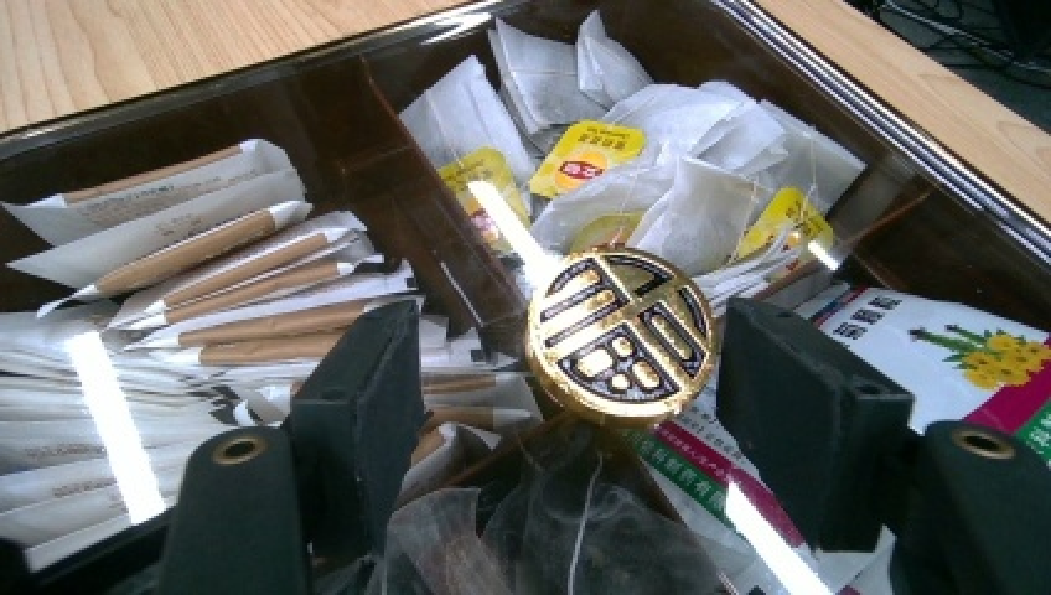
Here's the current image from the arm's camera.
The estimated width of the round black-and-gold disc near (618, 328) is 30 millimeters.
